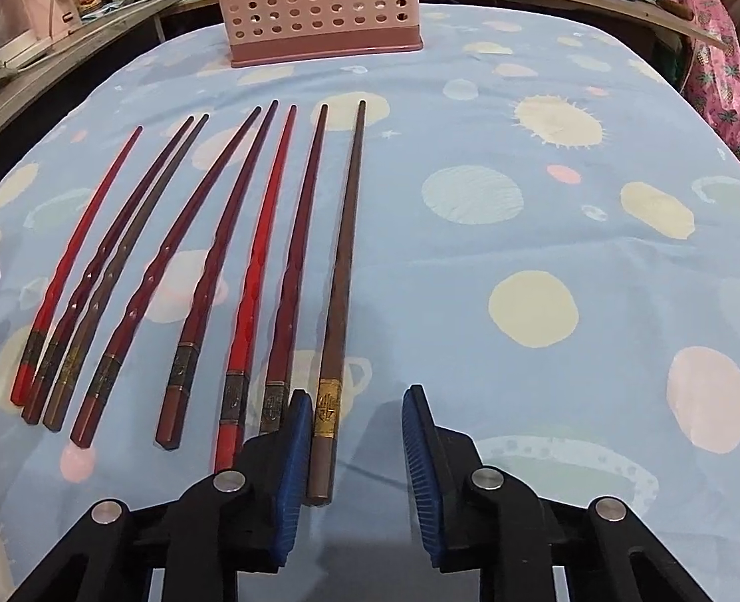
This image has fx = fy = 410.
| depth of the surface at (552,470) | 11 centimeters. |
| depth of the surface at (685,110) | 26 centimeters. |
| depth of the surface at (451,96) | 26 centimeters. |
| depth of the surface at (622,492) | 10 centimeters. |
